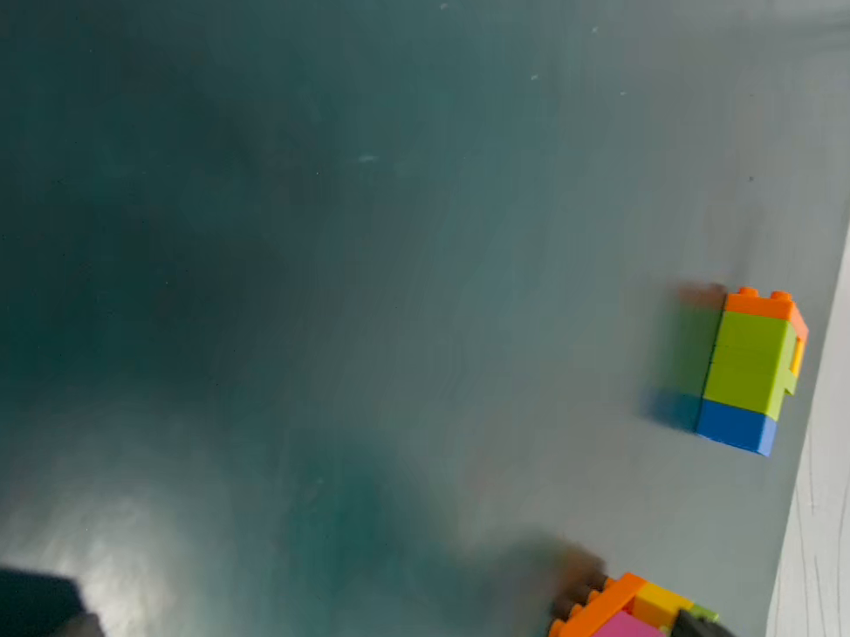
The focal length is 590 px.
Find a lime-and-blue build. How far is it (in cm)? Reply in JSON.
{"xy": [758, 339], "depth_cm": 30.4}
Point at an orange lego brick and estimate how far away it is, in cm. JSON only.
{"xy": [572, 633], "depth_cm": 21.0}
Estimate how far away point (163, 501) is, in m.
0.097
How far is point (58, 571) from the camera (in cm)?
8.6
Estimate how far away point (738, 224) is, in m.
0.307
